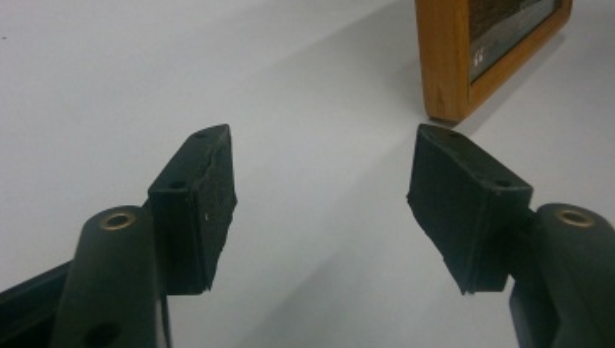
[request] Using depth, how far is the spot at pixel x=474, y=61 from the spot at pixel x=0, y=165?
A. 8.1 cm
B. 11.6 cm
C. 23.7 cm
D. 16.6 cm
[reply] C. 23.7 cm
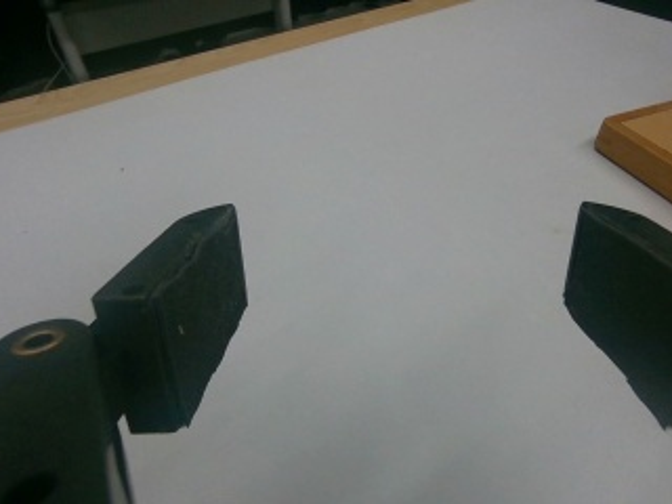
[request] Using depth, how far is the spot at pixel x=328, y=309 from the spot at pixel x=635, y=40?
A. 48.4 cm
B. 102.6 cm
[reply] A. 48.4 cm
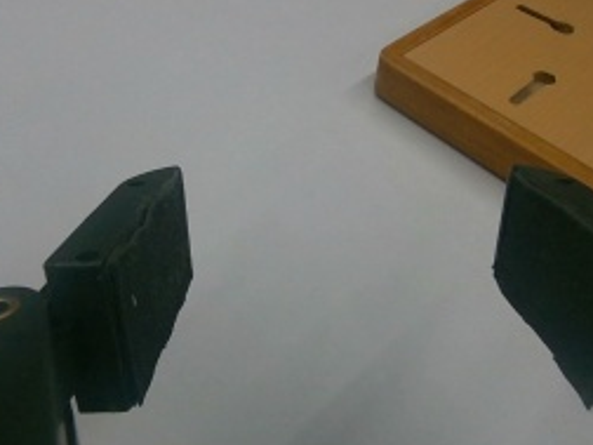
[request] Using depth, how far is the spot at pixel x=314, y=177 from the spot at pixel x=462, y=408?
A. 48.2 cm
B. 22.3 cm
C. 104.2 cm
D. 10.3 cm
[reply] D. 10.3 cm
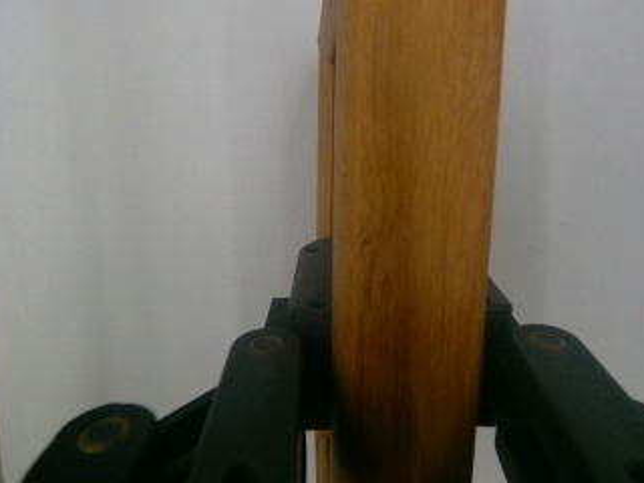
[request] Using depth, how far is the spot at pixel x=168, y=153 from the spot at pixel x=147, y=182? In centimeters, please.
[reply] 1.6 cm
